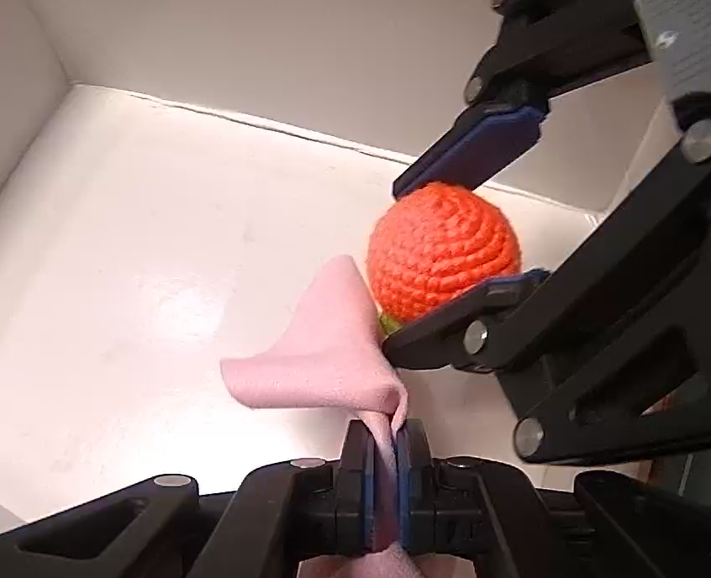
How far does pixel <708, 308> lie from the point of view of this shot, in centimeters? 8.0cm
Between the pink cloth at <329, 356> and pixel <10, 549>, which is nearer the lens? pixel <10, 549>
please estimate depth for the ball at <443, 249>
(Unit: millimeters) 169mm
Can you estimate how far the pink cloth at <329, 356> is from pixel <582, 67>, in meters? 0.101m
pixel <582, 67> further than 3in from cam yes
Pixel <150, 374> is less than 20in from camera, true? yes
